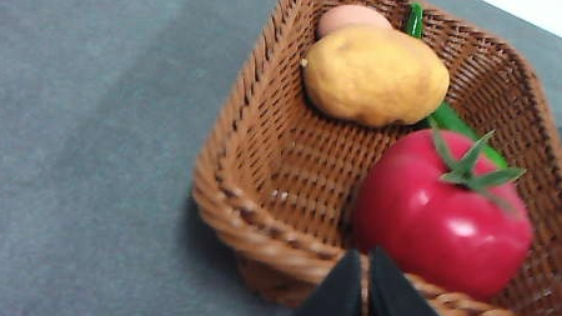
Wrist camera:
Toward which side of the photo does the tomato located at 443,220 have to be moved to sit in line with the gripper?
Left.
Ignoring horizontal offset, is the orange-yellow fruit located at 374,75 down or up from the tomato located at 443,220 in the frame?
Up.
Horizontally speaking, does the orange-yellow fruit located at 374,75 need to move left or right to be in the middle of the image?
Left.
